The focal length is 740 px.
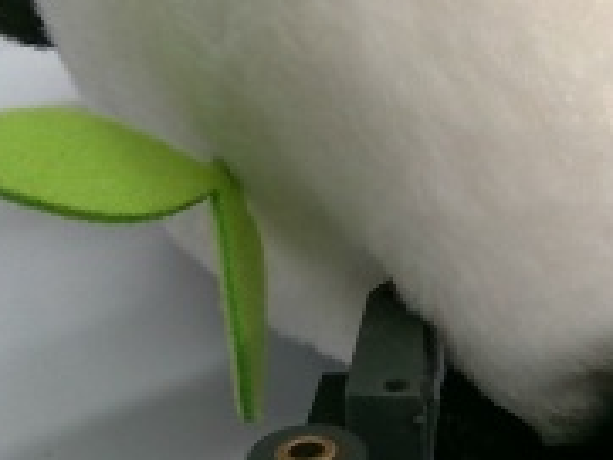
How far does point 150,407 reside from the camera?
14.6cm

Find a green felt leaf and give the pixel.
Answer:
(99, 177)

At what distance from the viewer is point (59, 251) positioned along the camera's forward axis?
158 mm

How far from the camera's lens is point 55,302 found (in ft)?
0.500

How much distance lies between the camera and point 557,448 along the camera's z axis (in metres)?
0.089

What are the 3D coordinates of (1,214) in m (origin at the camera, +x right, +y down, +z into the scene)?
(-0.058, -0.002, 0.159)

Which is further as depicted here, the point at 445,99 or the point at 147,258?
the point at 147,258

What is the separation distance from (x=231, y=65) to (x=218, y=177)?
1.6cm

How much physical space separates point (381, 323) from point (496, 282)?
15 millimetres

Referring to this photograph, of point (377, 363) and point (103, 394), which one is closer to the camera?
point (377, 363)

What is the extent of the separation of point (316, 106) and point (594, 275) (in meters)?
0.037

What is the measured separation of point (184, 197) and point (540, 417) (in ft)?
0.169

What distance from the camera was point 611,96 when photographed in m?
0.087

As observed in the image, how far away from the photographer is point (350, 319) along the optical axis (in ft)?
0.367

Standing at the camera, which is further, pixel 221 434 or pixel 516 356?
pixel 221 434

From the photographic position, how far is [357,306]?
0.107 m

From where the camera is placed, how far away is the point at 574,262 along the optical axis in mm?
80

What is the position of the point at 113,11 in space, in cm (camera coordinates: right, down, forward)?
(-2.3, -2.6, 9.8)
